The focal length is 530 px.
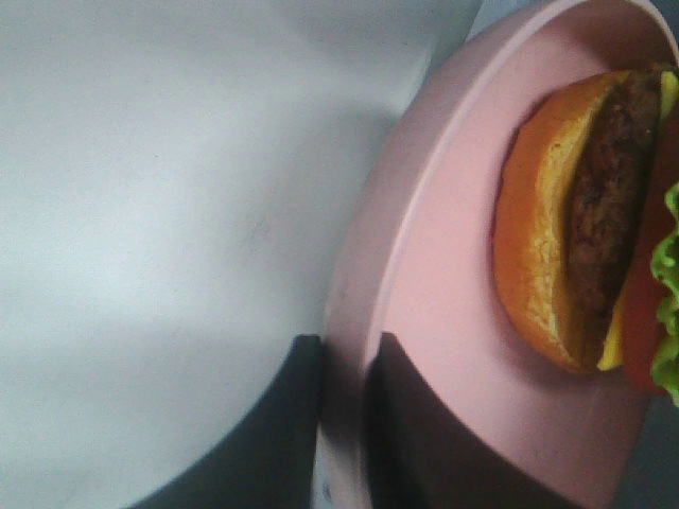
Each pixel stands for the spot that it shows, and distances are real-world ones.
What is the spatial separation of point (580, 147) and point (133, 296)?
0.542 feet

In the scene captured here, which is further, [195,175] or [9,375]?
[195,175]

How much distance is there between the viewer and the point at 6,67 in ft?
0.544

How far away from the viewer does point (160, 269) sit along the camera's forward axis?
20.9 cm

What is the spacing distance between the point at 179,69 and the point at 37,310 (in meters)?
0.100

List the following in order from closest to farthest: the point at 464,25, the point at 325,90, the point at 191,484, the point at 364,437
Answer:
the point at 191,484 < the point at 364,437 < the point at 325,90 < the point at 464,25

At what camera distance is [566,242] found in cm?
15.9

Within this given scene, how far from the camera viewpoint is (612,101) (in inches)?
6.22

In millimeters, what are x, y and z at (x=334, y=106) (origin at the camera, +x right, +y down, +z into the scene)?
(-2, -59, 248)

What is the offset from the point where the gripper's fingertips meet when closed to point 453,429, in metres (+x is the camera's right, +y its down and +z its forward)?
(0.017, -0.002, -0.041)

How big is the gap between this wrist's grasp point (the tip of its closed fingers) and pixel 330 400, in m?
0.013

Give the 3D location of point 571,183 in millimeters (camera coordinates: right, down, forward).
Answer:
(69, -15, 159)

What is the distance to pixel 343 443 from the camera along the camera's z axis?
0.104 m

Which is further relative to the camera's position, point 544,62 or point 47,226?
point 47,226

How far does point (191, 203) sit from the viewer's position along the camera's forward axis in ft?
0.695

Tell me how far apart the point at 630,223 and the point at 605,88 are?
4.1 cm

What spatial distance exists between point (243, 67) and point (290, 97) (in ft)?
0.082

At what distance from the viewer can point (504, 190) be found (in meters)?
0.169

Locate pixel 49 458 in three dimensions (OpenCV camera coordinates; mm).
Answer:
(-106, 83, 196)

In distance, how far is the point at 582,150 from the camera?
15.9 centimetres

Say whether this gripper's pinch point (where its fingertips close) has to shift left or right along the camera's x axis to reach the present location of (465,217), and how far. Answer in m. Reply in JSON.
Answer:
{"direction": "right", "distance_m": 0.038}

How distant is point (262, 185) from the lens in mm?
231

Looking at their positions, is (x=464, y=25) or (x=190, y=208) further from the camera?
(x=464, y=25)

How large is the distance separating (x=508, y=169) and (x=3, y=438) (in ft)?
0.635

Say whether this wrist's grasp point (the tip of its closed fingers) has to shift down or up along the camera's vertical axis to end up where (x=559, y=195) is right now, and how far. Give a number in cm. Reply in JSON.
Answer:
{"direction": "up", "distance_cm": 4.2}

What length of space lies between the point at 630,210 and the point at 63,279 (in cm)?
18.6

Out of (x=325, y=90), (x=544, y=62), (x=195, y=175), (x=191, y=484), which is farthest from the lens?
(x=325, y=90)
